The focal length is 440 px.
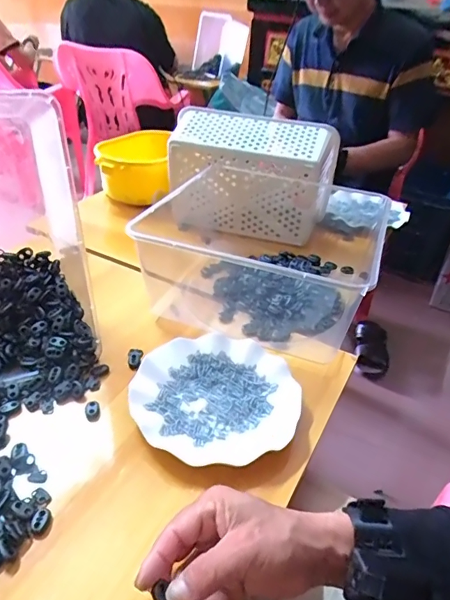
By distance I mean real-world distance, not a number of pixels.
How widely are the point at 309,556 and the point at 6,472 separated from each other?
28.4 cm

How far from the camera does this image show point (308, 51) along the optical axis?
4.187 ft

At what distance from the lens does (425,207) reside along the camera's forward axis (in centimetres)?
158.1

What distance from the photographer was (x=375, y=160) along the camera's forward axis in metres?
1.342

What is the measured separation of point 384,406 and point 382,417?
1.72 inches

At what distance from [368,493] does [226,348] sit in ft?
2.123

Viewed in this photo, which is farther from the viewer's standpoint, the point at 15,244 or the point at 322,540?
the point at 15,244

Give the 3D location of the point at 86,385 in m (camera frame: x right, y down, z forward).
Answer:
(-0.161, 0.100, 0.517)

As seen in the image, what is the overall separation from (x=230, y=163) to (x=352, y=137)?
93.3cm

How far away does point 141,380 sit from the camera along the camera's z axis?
0.499m

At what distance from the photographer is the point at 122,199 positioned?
92.3cm

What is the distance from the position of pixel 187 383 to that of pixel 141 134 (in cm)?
70.7

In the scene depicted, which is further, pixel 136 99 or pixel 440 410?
pixel 136 99

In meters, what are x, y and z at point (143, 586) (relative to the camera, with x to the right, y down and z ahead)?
(-0.056, 0.198, 0.306)

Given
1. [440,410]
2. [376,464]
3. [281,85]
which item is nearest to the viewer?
[376,464]

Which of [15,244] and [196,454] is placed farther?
[15,244]

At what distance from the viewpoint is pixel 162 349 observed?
541 mm

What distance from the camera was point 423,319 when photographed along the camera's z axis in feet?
4.933

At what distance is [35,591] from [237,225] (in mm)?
646

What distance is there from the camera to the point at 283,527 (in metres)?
0.319

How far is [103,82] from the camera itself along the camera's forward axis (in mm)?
1762

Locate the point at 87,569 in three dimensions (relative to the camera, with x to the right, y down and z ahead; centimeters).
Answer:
(-11.1, 21.8, 35.9)

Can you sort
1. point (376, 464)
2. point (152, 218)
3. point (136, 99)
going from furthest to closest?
1. point (136, 99)
2. point (376, 464)
3. point (152, 218)
